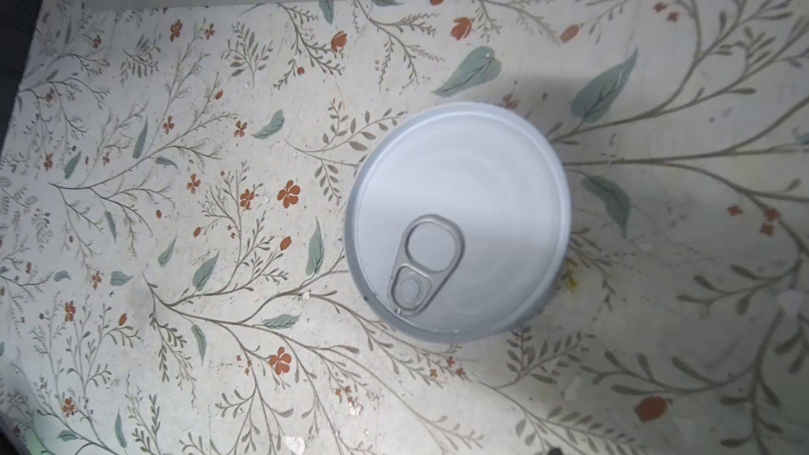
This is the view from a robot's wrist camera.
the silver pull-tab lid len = 0.033 m
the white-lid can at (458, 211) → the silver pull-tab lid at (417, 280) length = 0.026 m
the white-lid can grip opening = 0.074 m
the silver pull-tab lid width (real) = 0.019 m
